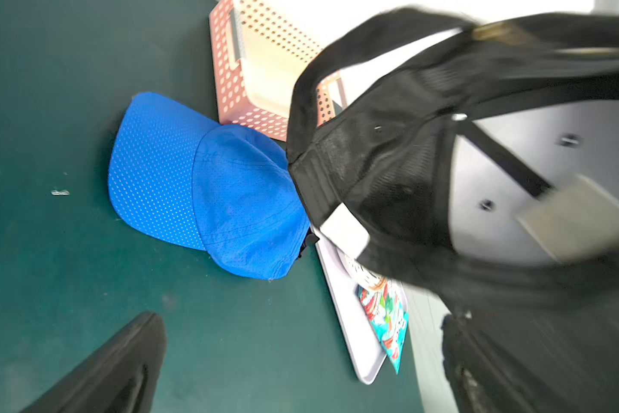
> If the gripper must move toward the blue baseball cap at x=201, y=188, should it shift right or left in the camera image?
left
> Assuming x increases rightward, does the blue baseball cap at x=201, y=188 have a larger x-coordinate than the image's centre pixel?
no
> Is the claim 'the brim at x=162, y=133 is not on the left side of the photo' correct?
no
